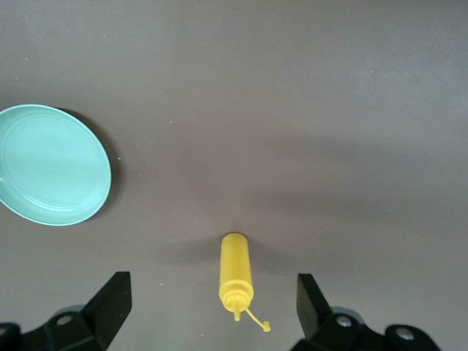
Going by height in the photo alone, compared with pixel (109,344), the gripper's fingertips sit higher.
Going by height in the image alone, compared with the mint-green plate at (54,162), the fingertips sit lower.
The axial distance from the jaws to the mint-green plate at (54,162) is 30.5cm.
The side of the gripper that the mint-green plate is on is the left.
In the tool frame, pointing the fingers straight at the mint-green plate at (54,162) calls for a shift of 28.2cm to the left and 4.8cm up.
